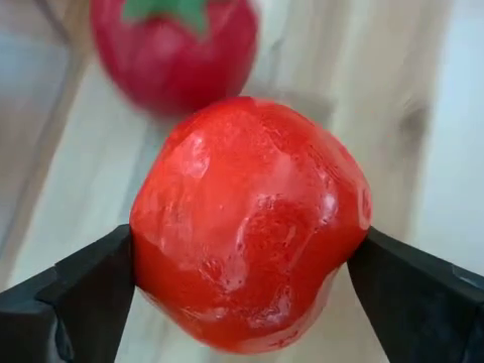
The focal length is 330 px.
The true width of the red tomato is 59 millimetres.
